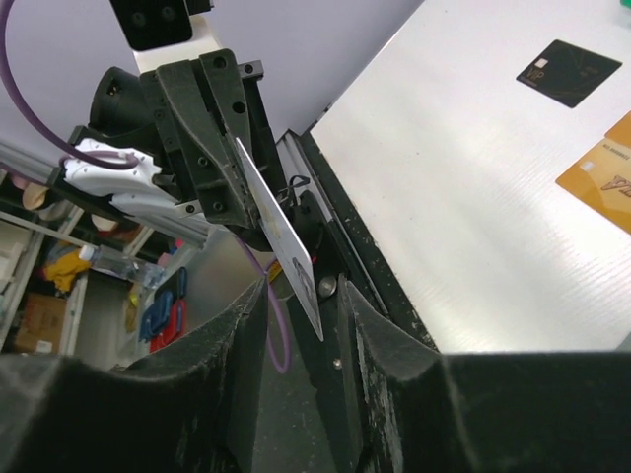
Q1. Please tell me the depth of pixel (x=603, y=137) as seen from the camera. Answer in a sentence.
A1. I'd estimate 338mm.

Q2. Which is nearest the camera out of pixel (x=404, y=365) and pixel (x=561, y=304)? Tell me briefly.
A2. Should be pixel (x=404, y=365).

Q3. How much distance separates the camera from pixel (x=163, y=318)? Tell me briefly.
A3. About 758mm.

